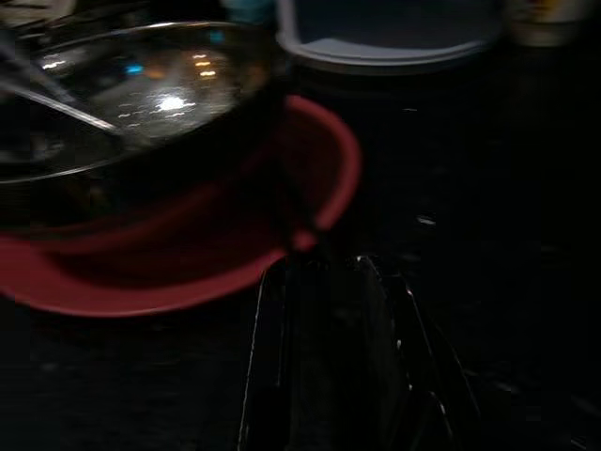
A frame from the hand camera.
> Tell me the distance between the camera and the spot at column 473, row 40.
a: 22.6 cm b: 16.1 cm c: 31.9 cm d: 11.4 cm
c
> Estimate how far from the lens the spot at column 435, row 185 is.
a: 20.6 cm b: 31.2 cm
a
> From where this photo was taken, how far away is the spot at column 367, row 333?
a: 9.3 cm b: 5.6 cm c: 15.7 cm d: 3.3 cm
a
